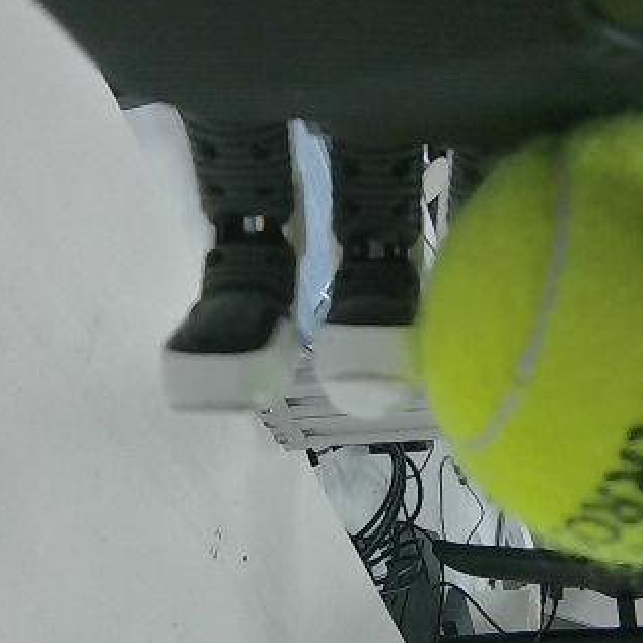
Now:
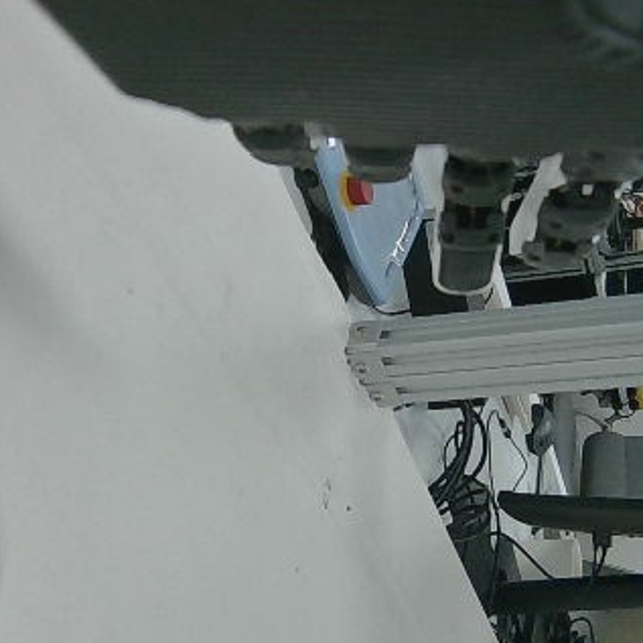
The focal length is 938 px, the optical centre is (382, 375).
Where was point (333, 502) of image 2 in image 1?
[226, 551]
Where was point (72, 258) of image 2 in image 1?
out of view
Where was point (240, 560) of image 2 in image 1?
[99, 616]
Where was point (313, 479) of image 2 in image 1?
[200, 527]
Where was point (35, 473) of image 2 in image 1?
out of view
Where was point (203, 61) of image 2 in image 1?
on the gripper
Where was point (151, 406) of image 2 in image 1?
out of view
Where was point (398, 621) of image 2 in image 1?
out of view
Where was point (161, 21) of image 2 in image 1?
on the gripper
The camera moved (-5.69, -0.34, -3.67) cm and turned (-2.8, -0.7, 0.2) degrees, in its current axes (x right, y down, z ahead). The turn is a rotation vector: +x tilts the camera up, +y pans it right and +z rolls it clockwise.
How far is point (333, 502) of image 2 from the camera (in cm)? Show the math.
Same point in image 1: (226, 551)
Lens distortion: small
Corrected for the turn = (226, 551) rotated by (2.8, 0.7, -0.2) degrees = (239, 504)
Shift in x = 239 - 333 = -94 px
Pixels from centre = 239 - 382 = -143 px
Depth = (focal length · move right - pixels from centre · move ahead) / shift = (938 · (-5.69) - (-143) · (-3.67)) / (-94) = (-5337.22 - 524.81) / (-94) = -5862.03 / (-94) = 62.4 cm
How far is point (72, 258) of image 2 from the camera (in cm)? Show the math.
Same point in image 1: out of view, so can't triangulate
Depth by eye ≈ 40.0 cm
